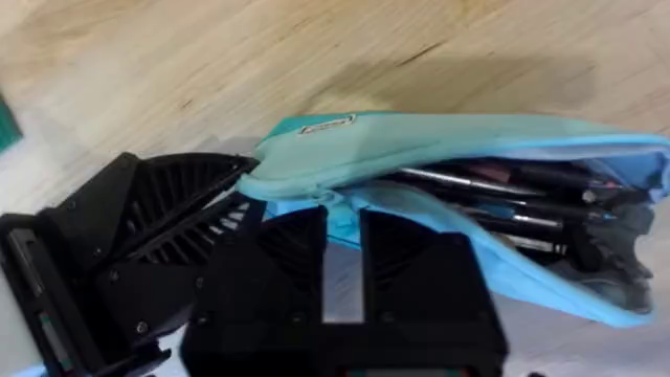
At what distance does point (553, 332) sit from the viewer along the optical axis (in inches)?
10.20

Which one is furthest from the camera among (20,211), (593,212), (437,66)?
(20,211)

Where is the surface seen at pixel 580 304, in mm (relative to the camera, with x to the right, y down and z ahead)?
(120, 61, 191)

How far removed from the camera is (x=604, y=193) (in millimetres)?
216

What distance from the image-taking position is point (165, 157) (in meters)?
0.201

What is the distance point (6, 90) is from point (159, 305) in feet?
0.881

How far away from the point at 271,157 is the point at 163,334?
103 millimetres

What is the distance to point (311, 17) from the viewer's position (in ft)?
0.877

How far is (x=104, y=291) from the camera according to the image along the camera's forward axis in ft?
0.605

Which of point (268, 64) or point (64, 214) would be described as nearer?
point (64, 214)

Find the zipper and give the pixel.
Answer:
[342,224]

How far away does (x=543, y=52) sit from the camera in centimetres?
24.5

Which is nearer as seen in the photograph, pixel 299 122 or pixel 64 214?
pixel 64 214

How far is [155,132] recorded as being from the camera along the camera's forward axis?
0.295 m

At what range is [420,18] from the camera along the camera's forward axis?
255 mm

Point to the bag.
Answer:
(471, 141)

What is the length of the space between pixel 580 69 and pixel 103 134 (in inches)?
13.67

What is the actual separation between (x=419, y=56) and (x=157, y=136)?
0.204 meters

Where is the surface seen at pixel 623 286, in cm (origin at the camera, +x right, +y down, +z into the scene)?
(15.5, 5.7, 20.9)
